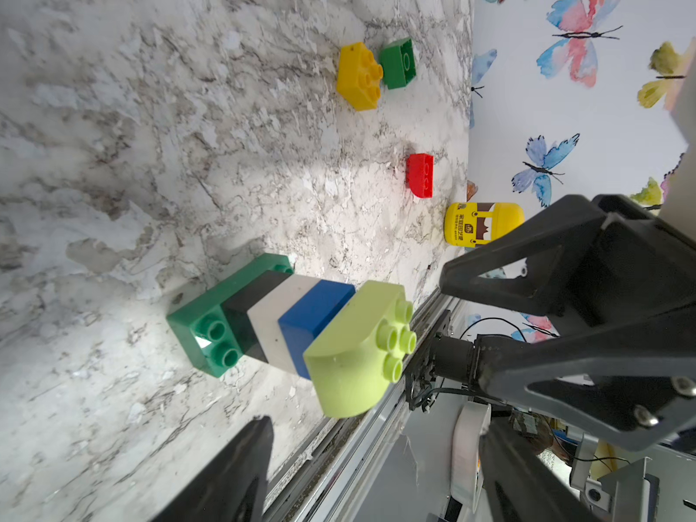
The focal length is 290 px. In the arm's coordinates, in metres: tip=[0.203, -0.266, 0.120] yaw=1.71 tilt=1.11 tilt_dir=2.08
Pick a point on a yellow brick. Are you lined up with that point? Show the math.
Yellow brick: at (359, 71)
Going straight down, the gripper lands at: (211, 371)
Offset right in the image ≈ 0.125 m
Offset up in the image ≈ 0.166 m
Image right, in the arm's axes = (cos(yaw), sin(yaw)) = (cos(1.71), sin(1.71)) = (-0.139, 0.990)
Image up, in the arm's axes = (-sin(yaw), cos(yaw)) = (-0.990, -0.139)
Move = offset right * image right + offset up * image up = 0.125 * (-0.139, 0.990) + 0.166 * (-0.990, -0.139) = (-0.182, 0.101) m
New position = tip + move = (0.203, -0.266) + (-0.182, 0.101) = (0.021, -0.165) m
Distance to move = sqrt((-0.182)^2 + 0.101^2) = 0.208 m
Lined up (within 0.02 m)? 0.208 >= 0.02, so no
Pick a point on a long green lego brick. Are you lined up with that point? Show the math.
Long green lego brick: at (357, 352)
Going straight down, the gripper lands at: (211, 371)
Offset right in the image ≈ 0.003 m
Offset up in the image ≈ 0.023 m
Image right, in the arm's axes = (cos(yaw), sin(yaw)) = (cos(1.71), sin(1.71)) = (-0.139, 0.990)
Image up, in the arm's axes = (-sin(yaw), cos(yaw)) = (-0.990, -0.139)
Move = offset right * image right + offset up * image up = 0.003 * (-0.139, 0.990) + 0.023 * (-0.990, -0.139) = (-0.023, 0.000) m
New position = tip + move = (0.203, -0.266) + (-0.023, 0.000) = (0.180, -0.266) m
Distance to move = sqrt((-0.023)^2 + 0.000^2) = 0.023 m
Lined up (within 0.02 m)? 0.023 >= 0.02, so no
